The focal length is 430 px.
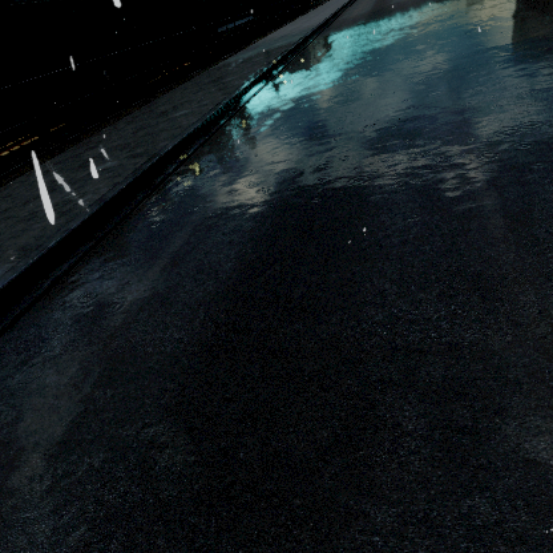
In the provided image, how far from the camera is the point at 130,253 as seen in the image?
19.4ft

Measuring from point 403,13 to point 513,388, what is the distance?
26.3 m

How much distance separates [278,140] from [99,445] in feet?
23.9

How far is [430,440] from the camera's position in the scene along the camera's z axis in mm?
2455

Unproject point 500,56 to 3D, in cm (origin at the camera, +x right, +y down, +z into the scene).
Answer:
(490, -481, 996)

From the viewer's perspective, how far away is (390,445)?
8.14 ft

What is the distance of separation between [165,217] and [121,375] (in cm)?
365

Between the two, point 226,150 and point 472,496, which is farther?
point 226,150

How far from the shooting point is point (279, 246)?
195 inches

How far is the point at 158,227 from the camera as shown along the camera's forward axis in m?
6.46

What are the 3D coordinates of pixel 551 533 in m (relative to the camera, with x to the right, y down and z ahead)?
(1.24, 1.17, 1.93)

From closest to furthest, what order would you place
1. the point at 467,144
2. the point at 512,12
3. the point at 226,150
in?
the point at 467,144
the point at 226,150
the point at 512,12

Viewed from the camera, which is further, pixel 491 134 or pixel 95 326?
pixel 491 134

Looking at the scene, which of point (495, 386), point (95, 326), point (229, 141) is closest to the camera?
point (495, 386)

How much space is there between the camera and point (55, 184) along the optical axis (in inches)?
387

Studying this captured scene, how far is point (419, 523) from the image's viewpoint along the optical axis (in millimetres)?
2086

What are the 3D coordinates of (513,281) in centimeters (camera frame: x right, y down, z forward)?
(186, 5, 347)

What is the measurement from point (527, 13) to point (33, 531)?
17.1 m

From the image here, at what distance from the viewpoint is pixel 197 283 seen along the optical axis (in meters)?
4.70

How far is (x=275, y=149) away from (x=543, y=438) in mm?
7082

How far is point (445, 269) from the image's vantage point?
382 cm

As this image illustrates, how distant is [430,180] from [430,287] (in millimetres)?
2293

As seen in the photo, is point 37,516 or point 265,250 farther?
point 265,250
